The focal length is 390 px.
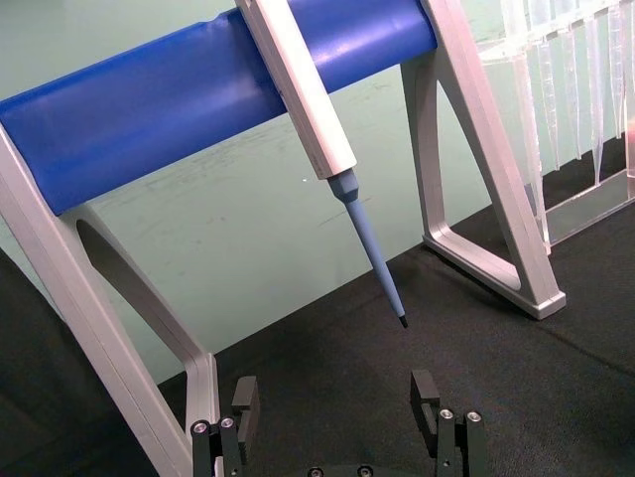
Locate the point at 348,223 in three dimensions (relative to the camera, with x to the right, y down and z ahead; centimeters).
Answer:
(5.8, -1.8, 76.4)

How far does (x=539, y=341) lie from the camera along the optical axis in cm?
28.3

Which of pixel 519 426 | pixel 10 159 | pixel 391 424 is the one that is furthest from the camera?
pixel 391 424

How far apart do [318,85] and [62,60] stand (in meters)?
0.50

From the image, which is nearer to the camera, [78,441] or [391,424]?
[391,424]

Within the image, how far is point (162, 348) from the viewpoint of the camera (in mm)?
720

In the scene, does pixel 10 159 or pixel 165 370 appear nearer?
pixel 10 159

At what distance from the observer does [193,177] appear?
2.096ft

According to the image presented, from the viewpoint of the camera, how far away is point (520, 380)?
10.33 inches

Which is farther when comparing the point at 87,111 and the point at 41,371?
the point at 41,371

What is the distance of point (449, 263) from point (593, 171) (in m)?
0.21

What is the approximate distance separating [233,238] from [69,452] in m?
0.39

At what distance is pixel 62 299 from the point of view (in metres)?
0.23

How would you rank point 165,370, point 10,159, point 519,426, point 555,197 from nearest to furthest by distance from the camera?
1. point 10,159
2. point 519,426
3. point 555,197
4. point 165,370

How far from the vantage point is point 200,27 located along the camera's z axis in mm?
230

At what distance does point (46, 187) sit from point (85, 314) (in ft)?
0.25

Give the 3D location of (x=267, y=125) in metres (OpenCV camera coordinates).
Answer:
(-0.086, -0.178, 0.654)

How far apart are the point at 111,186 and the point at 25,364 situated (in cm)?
46.2

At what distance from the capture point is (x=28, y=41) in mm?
515

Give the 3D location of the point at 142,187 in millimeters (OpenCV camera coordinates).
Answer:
(-279, -71, 616)

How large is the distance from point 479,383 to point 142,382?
0.22m

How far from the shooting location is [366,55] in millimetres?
246

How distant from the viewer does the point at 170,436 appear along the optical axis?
24.4 cm
